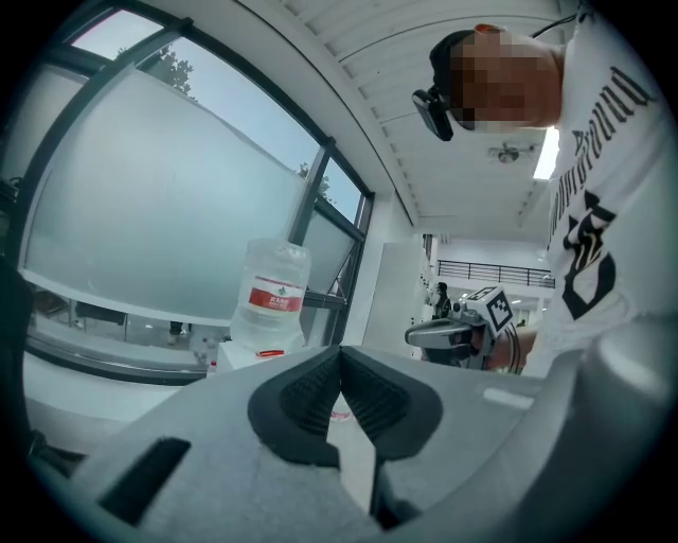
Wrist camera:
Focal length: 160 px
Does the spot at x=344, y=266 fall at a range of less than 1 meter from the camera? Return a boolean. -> false
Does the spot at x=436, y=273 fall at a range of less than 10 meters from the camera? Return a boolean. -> true
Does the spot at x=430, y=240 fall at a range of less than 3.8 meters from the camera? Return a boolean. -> false
